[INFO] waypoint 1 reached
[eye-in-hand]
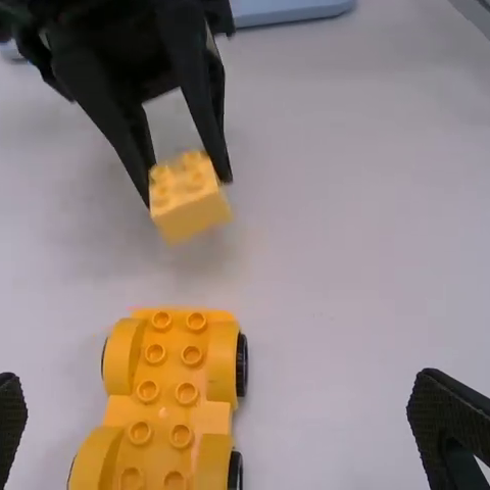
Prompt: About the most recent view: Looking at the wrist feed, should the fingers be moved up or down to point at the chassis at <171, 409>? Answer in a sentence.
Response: Per the wrist feed, pointing the jaws at the chassis at <171, 409> needs a move down.

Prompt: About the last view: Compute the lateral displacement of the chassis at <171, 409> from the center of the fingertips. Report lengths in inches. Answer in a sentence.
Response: Taken left-right from the claw, the chassis at <171, 409> is located 0.7 in left.

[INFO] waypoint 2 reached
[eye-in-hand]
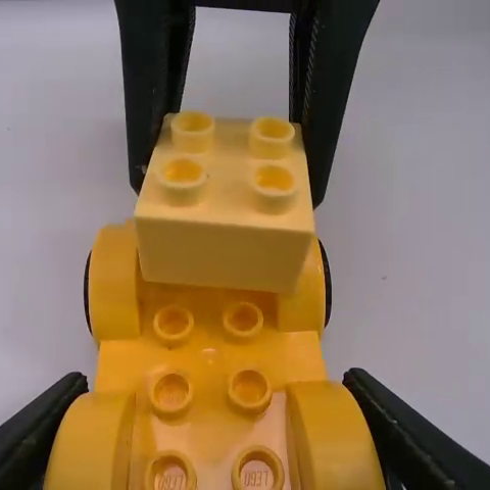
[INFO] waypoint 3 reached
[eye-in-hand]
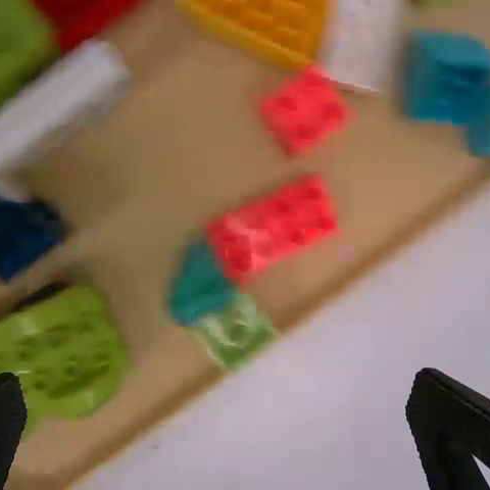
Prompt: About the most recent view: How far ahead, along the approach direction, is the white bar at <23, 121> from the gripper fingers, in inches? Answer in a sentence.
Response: Moving straight along its axis, the tool tip reaches the level of the white bar at <23, 121> after 3.7 in.

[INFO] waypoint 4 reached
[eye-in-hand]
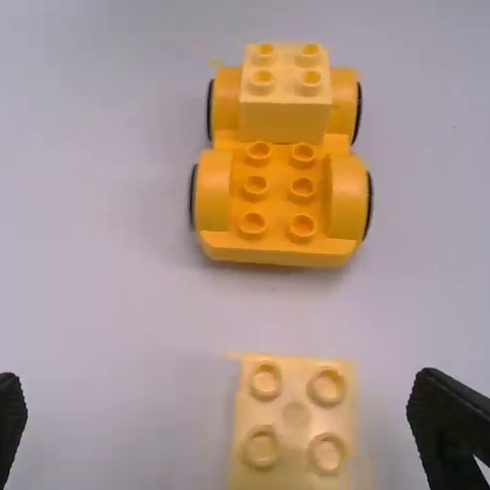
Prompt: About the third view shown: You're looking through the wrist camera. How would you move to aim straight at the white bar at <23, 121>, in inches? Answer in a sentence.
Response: To point right at the white bar at <23, 121>, I need to shift 3.0 in left and 1.9 in up.

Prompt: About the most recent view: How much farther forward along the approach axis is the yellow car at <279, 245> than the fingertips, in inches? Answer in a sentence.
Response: The gripper's remaining advance to be level with the yellow car at <279, 245> is 1.9 in.

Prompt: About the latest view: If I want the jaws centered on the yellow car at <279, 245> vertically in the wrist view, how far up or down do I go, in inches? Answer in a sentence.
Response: For the arm to point straight at the yellow car at <279, 245>, its up/down shift in the gripper's own frame is 0.6 in up.

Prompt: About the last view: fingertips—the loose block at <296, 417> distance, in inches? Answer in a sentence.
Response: Measured at the fingertips, my distance to the loose block at <296, 417> is 1.0 in.

